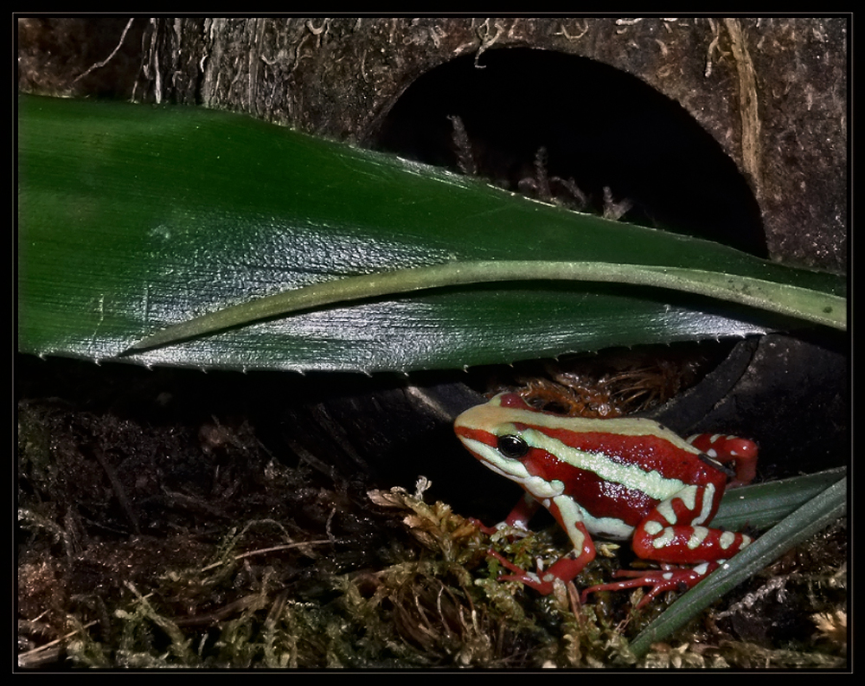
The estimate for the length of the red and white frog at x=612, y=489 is 23 mm.
